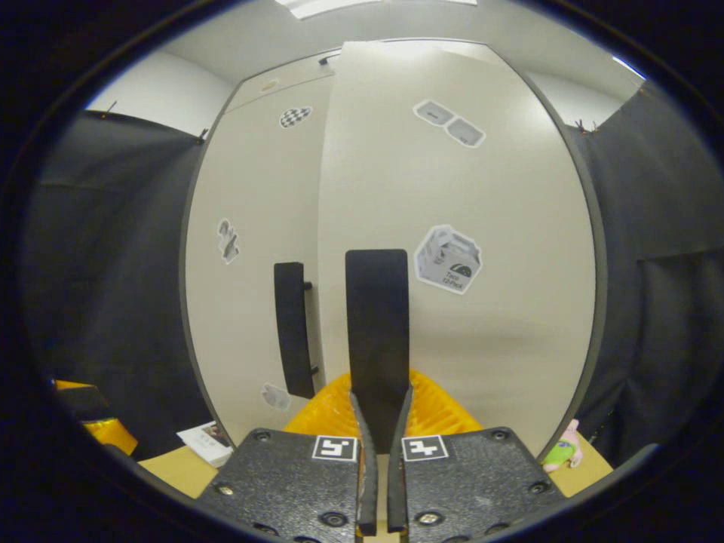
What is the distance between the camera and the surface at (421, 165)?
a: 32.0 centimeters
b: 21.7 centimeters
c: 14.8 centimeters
c: 14.8 centimeters

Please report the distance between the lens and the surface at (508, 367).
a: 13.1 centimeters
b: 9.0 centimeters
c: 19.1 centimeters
a: 13.1 centimeters

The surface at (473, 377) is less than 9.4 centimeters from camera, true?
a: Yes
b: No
b: No

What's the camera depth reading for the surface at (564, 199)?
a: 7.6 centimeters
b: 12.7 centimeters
b: 12.7 centimeters

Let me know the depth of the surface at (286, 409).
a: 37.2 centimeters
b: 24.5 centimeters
b: 24.5 centimeters

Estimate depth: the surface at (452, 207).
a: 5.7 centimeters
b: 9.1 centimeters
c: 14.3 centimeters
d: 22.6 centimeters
c: 14.3 centimeters

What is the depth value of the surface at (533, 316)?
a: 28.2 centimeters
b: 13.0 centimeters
b: 13.0 centimeters

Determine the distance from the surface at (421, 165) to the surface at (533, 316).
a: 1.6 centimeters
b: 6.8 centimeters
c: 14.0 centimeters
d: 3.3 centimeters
c: 14.0 centimeters

